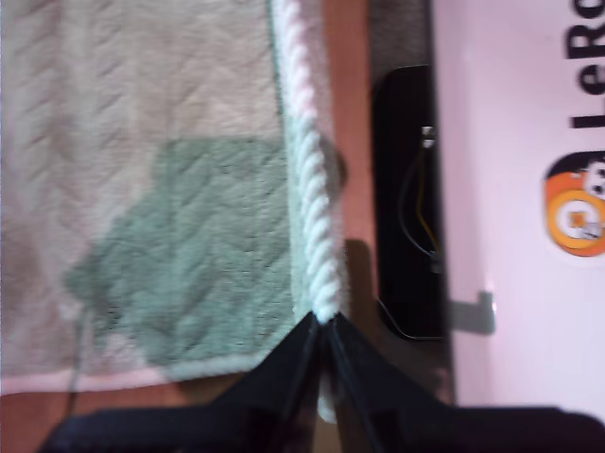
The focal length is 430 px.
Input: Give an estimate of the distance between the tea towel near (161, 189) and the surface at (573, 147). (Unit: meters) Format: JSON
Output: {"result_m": 0.197}
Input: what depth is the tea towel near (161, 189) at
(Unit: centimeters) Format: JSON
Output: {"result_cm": 21.8}
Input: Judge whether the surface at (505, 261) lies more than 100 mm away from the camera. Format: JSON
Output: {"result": true}
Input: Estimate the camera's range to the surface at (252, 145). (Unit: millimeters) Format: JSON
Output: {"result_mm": 221}
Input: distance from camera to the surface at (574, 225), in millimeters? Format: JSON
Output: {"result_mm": 195}
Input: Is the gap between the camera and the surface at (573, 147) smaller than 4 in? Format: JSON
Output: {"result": false}
